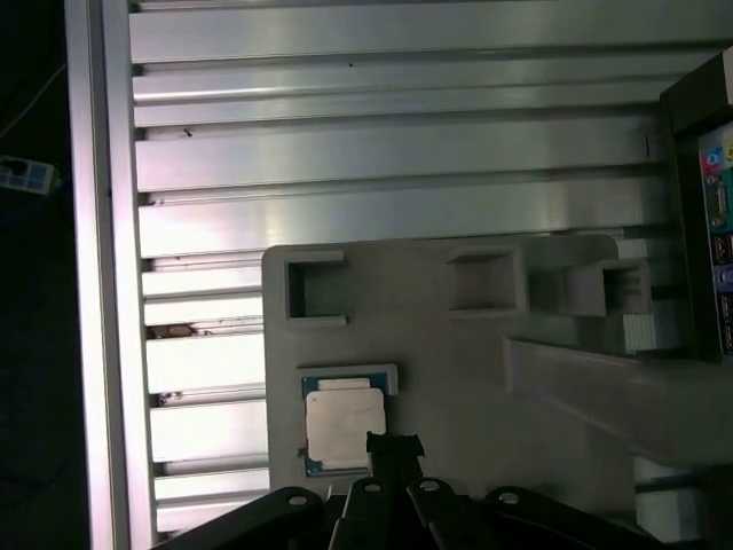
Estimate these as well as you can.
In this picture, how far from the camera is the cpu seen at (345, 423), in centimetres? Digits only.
24.8
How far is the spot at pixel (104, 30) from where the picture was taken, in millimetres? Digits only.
272
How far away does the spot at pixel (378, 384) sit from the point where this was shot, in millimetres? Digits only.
254
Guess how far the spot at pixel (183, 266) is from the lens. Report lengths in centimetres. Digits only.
27.0
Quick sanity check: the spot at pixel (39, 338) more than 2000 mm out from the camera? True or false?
false
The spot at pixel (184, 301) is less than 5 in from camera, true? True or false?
false
